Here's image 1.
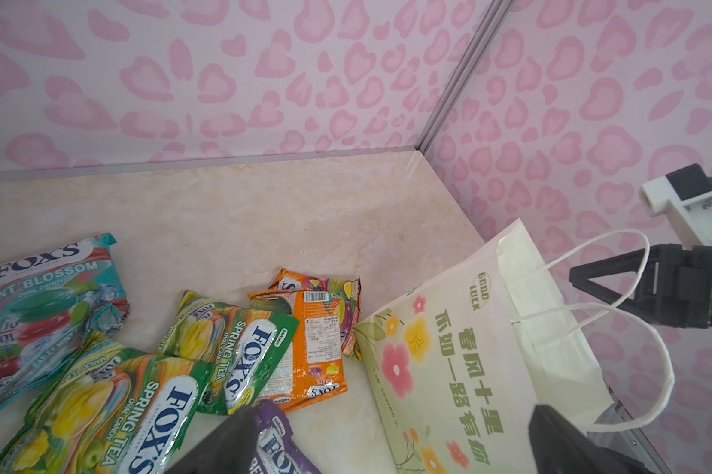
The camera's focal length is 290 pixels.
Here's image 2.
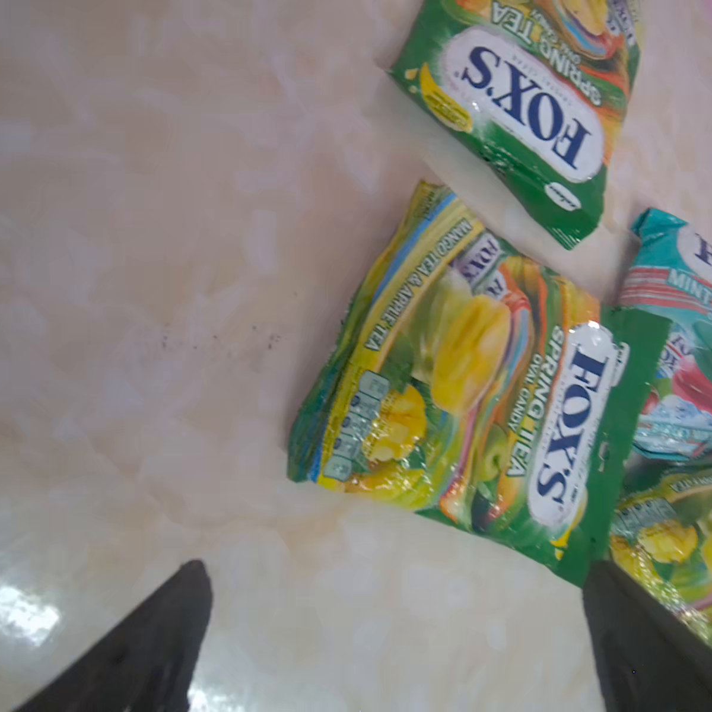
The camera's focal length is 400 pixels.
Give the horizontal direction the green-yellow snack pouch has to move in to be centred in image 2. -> left
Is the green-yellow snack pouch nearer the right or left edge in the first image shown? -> left
